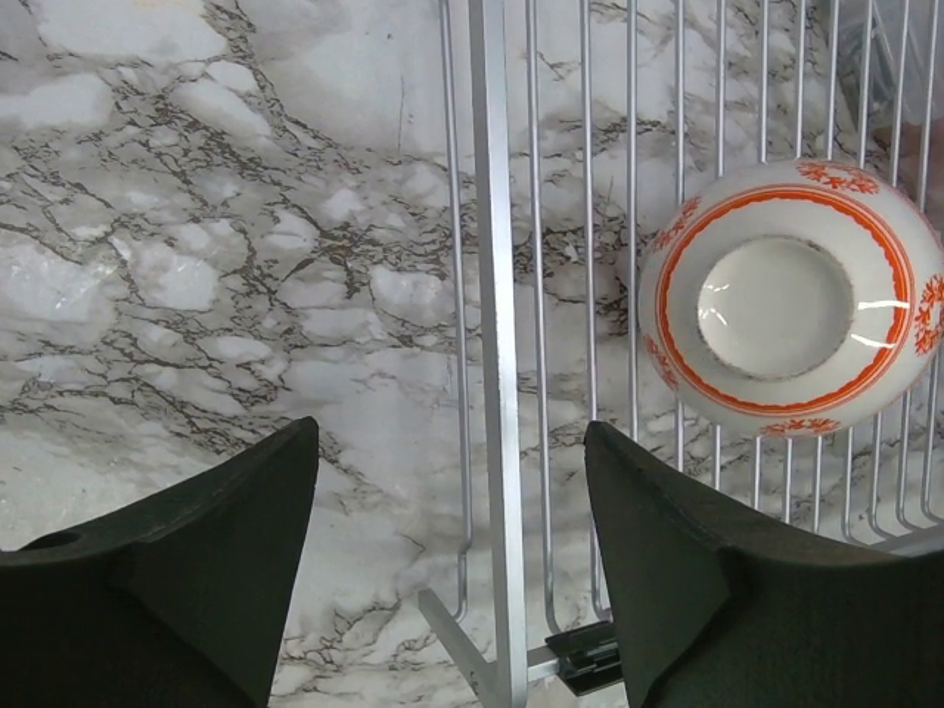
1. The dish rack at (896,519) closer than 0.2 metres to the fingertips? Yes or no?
No
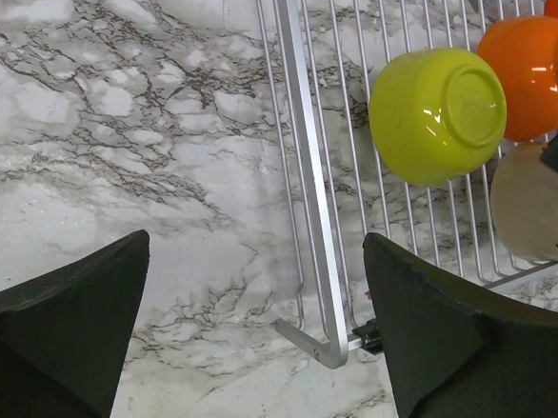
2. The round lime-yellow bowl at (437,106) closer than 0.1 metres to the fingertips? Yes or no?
No
